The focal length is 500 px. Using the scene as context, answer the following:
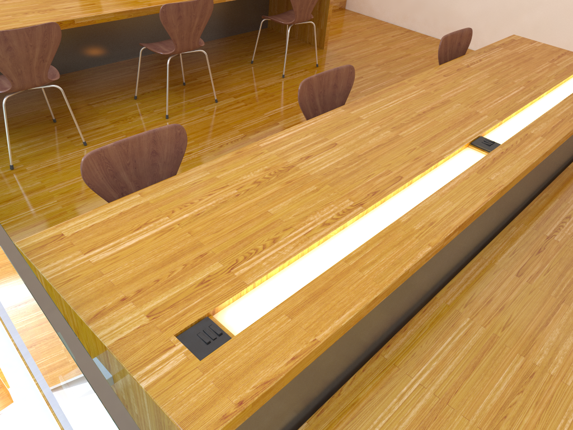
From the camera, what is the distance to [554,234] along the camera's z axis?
6.71 feet

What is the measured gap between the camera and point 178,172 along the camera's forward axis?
2.71 m

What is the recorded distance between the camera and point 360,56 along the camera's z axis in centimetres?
444

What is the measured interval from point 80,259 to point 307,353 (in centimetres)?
62

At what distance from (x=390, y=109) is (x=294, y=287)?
116 cm

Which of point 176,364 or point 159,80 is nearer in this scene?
point 176,364

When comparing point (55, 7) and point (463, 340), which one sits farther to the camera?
point (55, 7)

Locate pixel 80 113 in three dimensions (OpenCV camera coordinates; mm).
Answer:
(-1307, -640, 3145)

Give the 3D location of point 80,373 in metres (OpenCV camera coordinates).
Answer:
(-0.35, 0.27, 0.83)

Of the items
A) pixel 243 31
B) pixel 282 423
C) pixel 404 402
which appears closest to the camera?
pixel 282 423

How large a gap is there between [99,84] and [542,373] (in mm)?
3227

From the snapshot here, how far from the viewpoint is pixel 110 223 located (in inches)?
54.4

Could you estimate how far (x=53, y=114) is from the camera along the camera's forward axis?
3.11m

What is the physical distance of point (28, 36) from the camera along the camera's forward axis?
92.2 inches

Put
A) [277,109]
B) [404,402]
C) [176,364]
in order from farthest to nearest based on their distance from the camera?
1. [277,109]
2. [404,402]
3. [176,364]

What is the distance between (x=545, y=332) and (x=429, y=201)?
0.57 metres

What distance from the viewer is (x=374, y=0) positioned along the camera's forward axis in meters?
5.39

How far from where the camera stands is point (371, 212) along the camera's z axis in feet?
5.13

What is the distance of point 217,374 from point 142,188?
2.81 feet

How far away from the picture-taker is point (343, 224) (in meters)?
1.47

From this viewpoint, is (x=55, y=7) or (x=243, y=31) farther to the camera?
(x=243, y=31)

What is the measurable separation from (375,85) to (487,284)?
2.50 metres

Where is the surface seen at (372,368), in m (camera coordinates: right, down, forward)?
(0.25, 0.45, 1.44)
